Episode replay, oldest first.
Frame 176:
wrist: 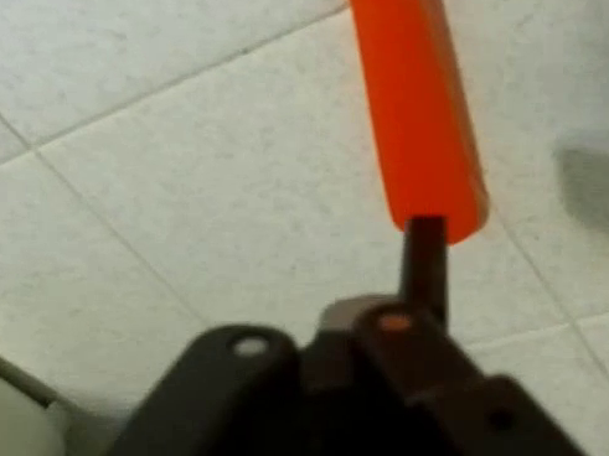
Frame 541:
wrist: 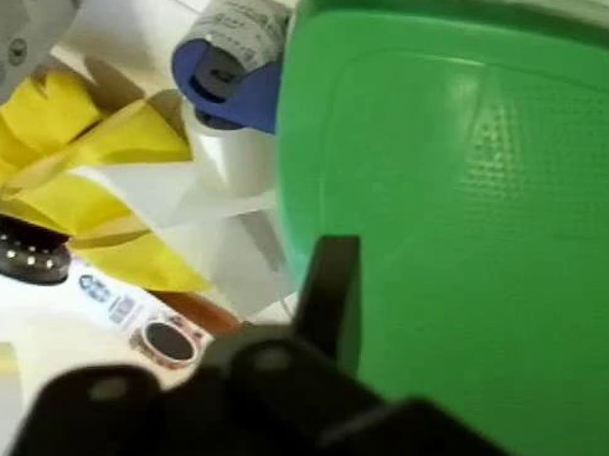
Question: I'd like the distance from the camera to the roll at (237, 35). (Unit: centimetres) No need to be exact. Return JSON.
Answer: {"answer_cm": 49}

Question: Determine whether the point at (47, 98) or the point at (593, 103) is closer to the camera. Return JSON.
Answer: {"answer": "point at (593, 103)"}

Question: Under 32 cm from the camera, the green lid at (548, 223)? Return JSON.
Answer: {"answer": true}

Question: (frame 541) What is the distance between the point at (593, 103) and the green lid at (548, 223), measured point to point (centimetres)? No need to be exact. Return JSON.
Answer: {"answer_cm": 4}

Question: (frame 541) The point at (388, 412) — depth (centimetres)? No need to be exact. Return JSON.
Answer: {"answer_cm": 10}

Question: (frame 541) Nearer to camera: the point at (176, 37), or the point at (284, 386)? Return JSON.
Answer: {"answer": "point at (284, 386)"}

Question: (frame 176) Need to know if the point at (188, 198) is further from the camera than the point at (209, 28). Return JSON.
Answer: {"answer": true}

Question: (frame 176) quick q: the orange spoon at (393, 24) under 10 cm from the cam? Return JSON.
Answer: {"answer": false}

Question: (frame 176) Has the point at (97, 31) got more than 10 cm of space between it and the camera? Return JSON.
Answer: {"answer": true}

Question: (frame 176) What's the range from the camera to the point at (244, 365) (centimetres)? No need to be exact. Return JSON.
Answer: {"answer_cm": 11}

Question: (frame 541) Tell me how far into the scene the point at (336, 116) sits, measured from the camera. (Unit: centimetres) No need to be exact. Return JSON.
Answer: {"answer_cm": 26}

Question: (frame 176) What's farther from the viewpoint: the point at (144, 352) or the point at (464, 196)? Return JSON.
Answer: {"answer": "point at (144, 352)"}

